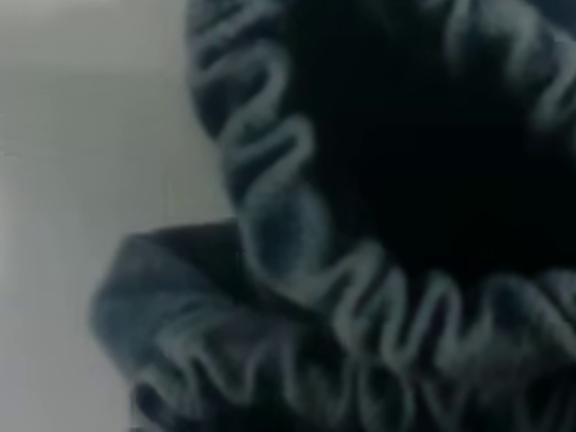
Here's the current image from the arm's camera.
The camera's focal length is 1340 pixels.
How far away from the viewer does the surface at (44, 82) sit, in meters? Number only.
0.360
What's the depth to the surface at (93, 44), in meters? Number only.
0.364
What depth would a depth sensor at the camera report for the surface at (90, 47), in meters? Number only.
0.363
